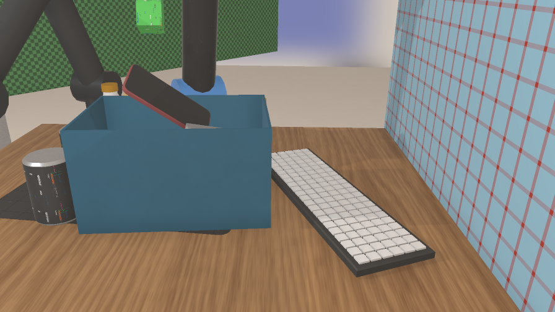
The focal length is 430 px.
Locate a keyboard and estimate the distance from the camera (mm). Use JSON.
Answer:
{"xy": [345, 215], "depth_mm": 704}

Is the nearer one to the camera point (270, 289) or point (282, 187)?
point (270, 289)

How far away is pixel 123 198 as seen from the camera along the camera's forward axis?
656 mm

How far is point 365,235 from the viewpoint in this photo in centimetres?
65.2

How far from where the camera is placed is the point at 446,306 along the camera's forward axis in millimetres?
537

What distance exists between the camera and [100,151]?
62.4cm

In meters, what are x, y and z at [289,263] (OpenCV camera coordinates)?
(0.017, 0.153, 0.613)

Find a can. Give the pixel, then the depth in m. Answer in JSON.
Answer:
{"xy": [49, 186], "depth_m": 0.665}

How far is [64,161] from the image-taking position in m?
0.669

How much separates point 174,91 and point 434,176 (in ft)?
1.655

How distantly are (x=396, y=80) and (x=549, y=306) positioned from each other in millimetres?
705

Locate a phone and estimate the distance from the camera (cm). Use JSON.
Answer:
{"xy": [163, 98], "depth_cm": 71.0}

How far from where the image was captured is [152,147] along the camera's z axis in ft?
2.062

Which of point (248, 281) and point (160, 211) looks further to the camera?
point (160, 211)

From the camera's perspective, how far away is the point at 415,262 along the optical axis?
0.614 m

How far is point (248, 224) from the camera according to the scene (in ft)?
2.268

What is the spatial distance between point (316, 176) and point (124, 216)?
362 mm

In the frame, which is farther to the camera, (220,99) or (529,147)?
(220,99)

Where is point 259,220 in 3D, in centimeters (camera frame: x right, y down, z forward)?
(-2.8, 10.4, 69.0)

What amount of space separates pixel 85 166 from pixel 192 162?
0.512 feet
